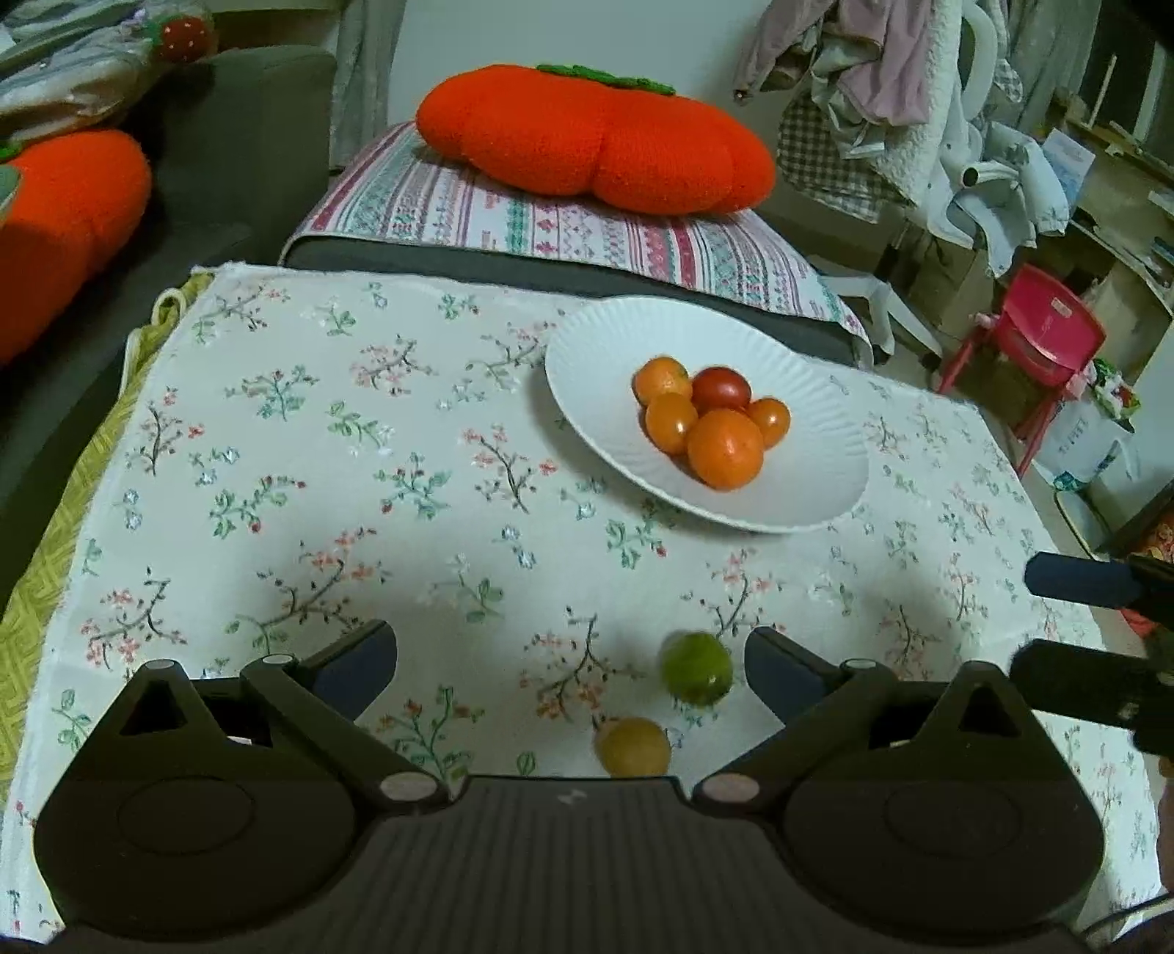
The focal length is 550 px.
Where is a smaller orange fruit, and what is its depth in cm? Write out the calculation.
Pixel: (662, 376)
Endpoints: (633, 384), (688, 375)
Size in pixels = √((688 − 633)² + (384 − 375)²) = 56 px
True size ≈ 3.5 cm
Depth = focal length × true size / size in pixels = 550 × 3.5 / 56 = 34.4 cm
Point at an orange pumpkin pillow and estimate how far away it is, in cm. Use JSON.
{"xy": [548, 133], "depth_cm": 36.9}
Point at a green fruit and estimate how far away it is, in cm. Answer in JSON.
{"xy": [695, 660], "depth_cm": 21.9}
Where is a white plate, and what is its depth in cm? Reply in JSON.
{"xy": [813, 478], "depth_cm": 31.0}
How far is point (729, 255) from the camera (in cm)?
45.5
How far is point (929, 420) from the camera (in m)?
0.472
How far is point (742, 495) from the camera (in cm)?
29.2
